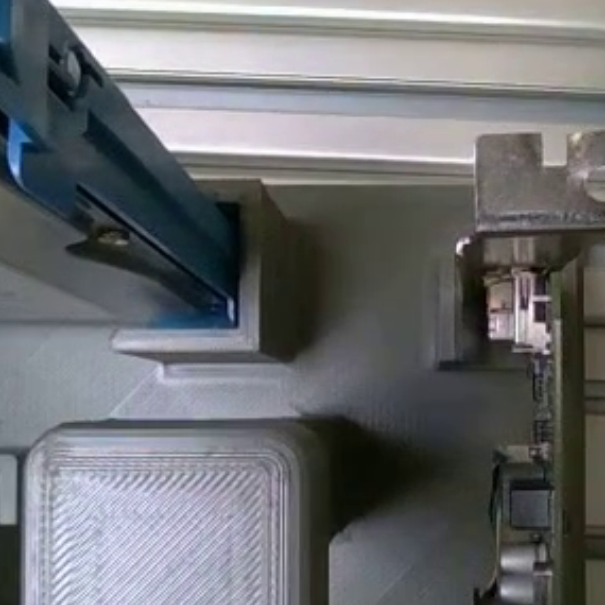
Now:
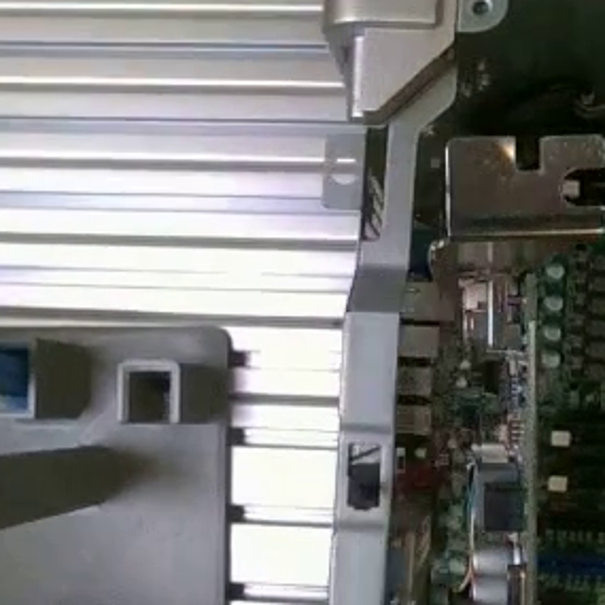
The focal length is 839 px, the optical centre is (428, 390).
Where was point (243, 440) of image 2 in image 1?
[604, 405]
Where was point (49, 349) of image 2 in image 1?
[274, 216]
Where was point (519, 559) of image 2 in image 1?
moved
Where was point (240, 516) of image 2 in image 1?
[602, 549]
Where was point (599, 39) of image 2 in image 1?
out of view
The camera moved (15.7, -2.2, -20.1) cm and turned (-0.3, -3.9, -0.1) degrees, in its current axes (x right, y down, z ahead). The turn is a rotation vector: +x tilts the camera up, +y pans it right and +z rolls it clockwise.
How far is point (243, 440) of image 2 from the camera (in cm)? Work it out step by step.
Same point in image 1: (604, 405)
Lens distortion: small
With the camera's turn undone = (604, 405) rotated by (0.3, 3.9, 0.1) degrees = (665, 401)
Shift in x = 665 − 243 = 422 px
Pixels from centre = 665 − 428 = 237 px
Depth = (focal length × move right − pixels from centre × move ahead) ÷ shift = (839 × 15.7 − 237 × (-20.1)) ÷ 422 = (13172.3 − (-4763.7)) ÷ 422 = 17936 ÷ 422 = 42.5 cm
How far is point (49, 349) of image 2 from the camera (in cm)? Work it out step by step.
Same point in image 1: (274, 216)
Lens distortion: small
With the camera's turn undone = (274, 216) rotated by (0.3, 3.9, 0.1) degrees = (333, 213)
Shift in x = 333 − 49 = 284 px
Pixels from centre = 333 − 428 = -95 px
Depth = (focal length × move right − pixels from centre × move ahead) ÷ shift = (839 × 15.7 − (-95) × (-20.1)) ÷ 284 = (13172.3 − 1909.5) ÷ 284 = 11262.8 ÷ 284 = 39.7 cm
